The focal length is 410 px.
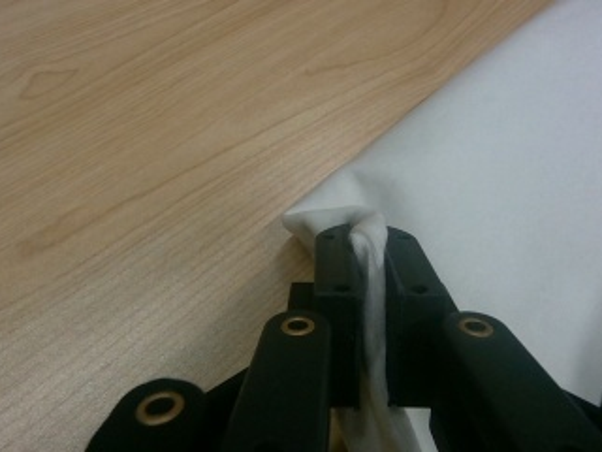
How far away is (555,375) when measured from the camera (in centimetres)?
9.1

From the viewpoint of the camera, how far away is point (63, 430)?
0.099 metres

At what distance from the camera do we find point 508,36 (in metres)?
0.190

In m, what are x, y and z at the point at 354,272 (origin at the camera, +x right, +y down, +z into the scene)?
(0.011, 0.010, 0.085)

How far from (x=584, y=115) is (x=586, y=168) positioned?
0.032m

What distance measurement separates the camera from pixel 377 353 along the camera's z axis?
8.2cm

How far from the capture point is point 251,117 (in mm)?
152

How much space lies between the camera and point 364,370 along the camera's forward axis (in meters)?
0.082

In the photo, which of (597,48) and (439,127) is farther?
(597,48)

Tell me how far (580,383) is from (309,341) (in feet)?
0.231

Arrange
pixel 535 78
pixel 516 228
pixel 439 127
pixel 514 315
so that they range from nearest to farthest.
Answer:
pixel 514 315 → pixel 516 228 → pixel 439 127 → pixel 535 78

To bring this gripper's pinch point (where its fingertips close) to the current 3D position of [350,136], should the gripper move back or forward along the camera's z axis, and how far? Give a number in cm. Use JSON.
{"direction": "forward", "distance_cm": 3.9}

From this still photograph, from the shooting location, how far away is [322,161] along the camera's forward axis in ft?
0.476

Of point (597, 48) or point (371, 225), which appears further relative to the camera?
point (597, 48)

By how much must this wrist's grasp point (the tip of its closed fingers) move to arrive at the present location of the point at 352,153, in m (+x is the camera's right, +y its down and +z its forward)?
(0.003, -0.034, 0.034)

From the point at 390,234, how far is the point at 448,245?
2.1 cm

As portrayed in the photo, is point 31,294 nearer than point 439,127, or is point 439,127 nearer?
point 31,294

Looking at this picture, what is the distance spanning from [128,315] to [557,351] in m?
0.110

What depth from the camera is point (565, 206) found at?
129 mm

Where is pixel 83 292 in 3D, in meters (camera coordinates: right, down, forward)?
(-0.060, 0.018, 0.115)

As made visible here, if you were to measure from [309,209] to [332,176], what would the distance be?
0.021 metres

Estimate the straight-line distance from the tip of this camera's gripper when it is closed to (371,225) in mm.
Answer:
14

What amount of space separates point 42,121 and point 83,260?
0.190 ft

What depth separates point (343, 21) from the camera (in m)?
0.187

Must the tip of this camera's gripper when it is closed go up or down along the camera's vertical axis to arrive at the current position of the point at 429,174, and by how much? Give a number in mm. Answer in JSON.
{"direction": "up", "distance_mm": 24}

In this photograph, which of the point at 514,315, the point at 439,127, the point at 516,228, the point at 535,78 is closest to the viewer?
the point at 514,315

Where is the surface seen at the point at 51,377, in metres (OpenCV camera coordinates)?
(-0.062, 0.038, 0.104)
